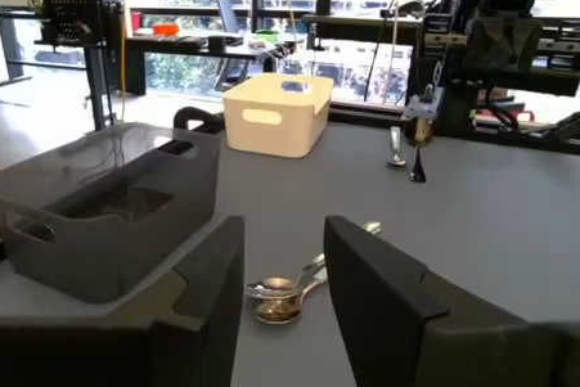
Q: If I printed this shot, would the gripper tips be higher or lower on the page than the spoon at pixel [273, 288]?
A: Higher.
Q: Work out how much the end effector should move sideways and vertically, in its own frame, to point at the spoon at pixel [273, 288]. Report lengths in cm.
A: 1.2 centimeters right, then 14.9 centimeters down.
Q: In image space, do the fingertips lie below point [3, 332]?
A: No.
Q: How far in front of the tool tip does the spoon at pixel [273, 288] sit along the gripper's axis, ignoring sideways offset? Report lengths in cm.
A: Approximately 17.3 centimeters.
